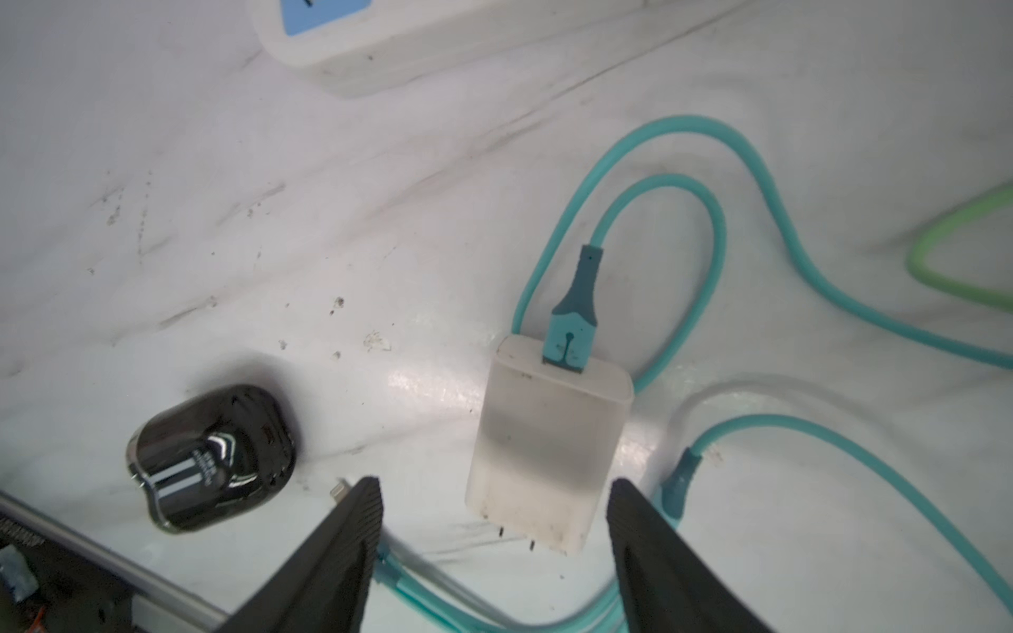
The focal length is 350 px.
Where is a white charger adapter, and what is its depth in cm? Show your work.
Pixel: (554, 412)
Edge pixels: (512, 531), (566, 369)
Apparent size = √((566 - 512)² + (531 - 369)²) = 171 px
True size ≈ 5.2 cm
Distance from the camera = focal length · true size / apparent size = 350 · 5.2 / 171 = 10.6 cm
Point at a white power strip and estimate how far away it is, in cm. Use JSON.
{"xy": [360, 47], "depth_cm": 11.5}
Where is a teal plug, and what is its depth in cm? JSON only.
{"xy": [575, 322], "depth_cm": 10.7}
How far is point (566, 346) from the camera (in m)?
0.108
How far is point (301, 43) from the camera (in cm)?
11.6
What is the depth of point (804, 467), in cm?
12.2
